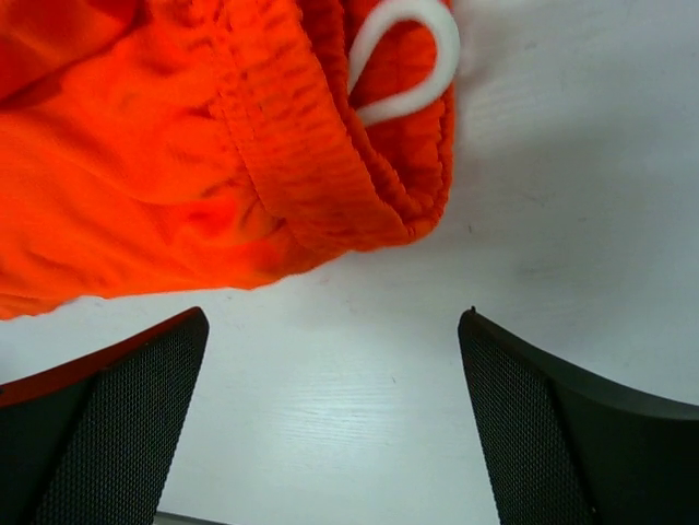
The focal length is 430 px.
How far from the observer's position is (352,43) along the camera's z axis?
0.13m

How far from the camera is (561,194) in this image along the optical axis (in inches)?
6.08

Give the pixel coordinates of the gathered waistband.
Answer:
(317, 165)

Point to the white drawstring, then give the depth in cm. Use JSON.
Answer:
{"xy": [446, 53], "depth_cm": 12.5}

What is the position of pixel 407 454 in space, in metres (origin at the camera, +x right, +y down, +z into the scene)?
(0.038, 0.123, 0.282)

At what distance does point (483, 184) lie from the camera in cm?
16.2

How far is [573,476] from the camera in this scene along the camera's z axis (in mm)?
74

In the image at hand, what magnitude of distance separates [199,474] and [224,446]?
0.09m

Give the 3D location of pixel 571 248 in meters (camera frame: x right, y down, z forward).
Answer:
(0.086, -0.008, 0.165)

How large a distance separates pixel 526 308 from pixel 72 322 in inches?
12.58

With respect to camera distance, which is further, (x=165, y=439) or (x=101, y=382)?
(x=165, y=439)

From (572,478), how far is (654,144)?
0.12m

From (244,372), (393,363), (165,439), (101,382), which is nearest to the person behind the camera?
(101,382)

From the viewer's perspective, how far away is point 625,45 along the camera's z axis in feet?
0.41

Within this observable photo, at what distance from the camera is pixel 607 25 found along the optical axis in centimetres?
12.3

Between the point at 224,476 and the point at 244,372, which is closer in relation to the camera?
the point at 244,372

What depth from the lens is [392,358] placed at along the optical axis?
0.23 metres

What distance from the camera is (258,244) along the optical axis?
176 millimetres

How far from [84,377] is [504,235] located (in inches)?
5.82
